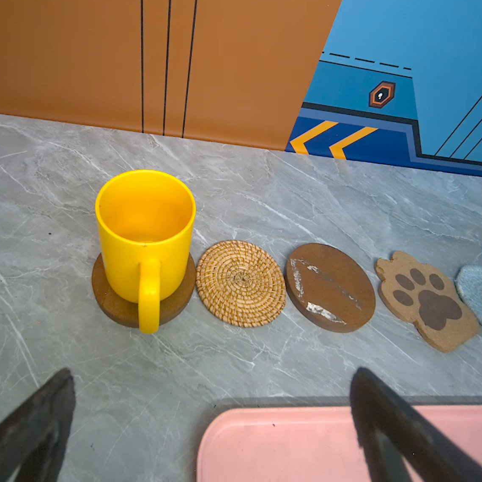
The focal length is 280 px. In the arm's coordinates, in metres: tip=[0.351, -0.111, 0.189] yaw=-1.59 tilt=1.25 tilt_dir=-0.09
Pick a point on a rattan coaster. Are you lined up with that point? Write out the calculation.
Rattan coaster: pixel (239, 276)
Going straight down, the gripper lands at: (165, 464)
Error right in the picture ≈ 0.067 m
Error up in the picture ≈ 0.160 m
Picture right, in the arm's axes = (cos(yaw), sin(yaw)) = (cos(-1.59), sin(-1.59)) = (-0.019, -1.000)
Picture up, in the arm's axes = (-sin(yaw), cos(yaw)) = (1.000, -0.019)
Move = error right × picture right + error up × picture up = 0.067 × (-0.019, -1.000) + 0.160 × (1.000, -0.019) = (0.159, -0.070) m
New position = tip + move = (0.351, -0.111) + (0.159, -0.070) = (0.510, -0.181) m
Distance to move = √(0.159² + (-0.070)²) = 0.174 m
Lined up (within 0.02 m)? 0.174 ≥ 0.02, so no
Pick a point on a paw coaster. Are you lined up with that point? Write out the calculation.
Paw coaster: pixel (416, 290)
Going straight down, the gripper lands at: (165, 464)
Error right in the picture ≈ 0.299 m
Error up in the picture ≈ 0.162 m
Picture right, in the arm's axes = (cos(yaw), sin(yaw)) = (cos(-1.59), sin(-1.59)) = (-0.019, -1.000)
Picture up, in the arm's axes = (-sin(yaw), cos(yaw)) = (1.000, -0.019)
Move = error right × picture right + error up × picture up = 0.299 × (-0.019, -1.000) + 0.162 × (1.000, -0.019) = (0.156, -0.302) m
New position = tip + move = (0.351, -0.111) + (0.156, -0.302) = (0.507, -0.413) m
Distance to move = √(0.156² + (-0.302)²) = 0.340 m
Lined up (within 0.02 m)? 0.340 ≥ 0.02, so no
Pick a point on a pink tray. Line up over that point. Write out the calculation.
Pink tray: pixel (264, 444)
Going straight down, the gripper lands at: (165, 464)
Error right in the picture ≈ 0.078 m
Error up in the picture ≈ 0.011 m
Picture right, in the arm's axes = (cos(yaw), sin(yaw)) = (cos(-1.59), sin(-1.59)) = (-0.019, -1.000)
Picture up, in the arm's axes = (-sin(yaw), cos(yaw)) = (1.000, -0.019)
Move = error right × picture right + error up × picture up = 0.078 × (-0.019, -1.000) + 0.011 × (1.000, -0.019) = (0.010, -0.078) m
New position = tip + move = (0.351, -0.111) + (0.010, -0.078) = (0.361, -0.189) m
Distance to move = √(0.010² + (-0.078)²) = 0.079 m
Lined up before moving (within 0.02 m)? 0.079 ≥ 0.02, so no
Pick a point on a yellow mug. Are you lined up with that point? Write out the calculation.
Yellow mug: pixel (146, 202)
Going straight down, the gripper lands at: (165, 464)
Error right in the picture ≈ -0.044 m
Error up in the picture ≈ 0.178 m
Picture right, in the arm's axes = (cos(yaw), sin(yaw)) = (cos(-1.59), sin(-1.59)) = (-0.019, -1.000)
Picture up, in the arm's axes = (-sin(yaw), cos(yaw)) = (1.000, -0.019)
Move = error right × picture right + error up × picture up = -0.044 × (-0.019, -1.000) + 0.178 × (1.000, -0.019) = (0.179, 0.041) m
New position = tip + move = (0.351, -0.111) + (0.179, 0.041) = (0.530, -0.070) m
Distance to move = √(0.179² + 0.041²) = 0.184 m
Lined up (within 0.02 m)? 0.184 ≥ 0.02, so no
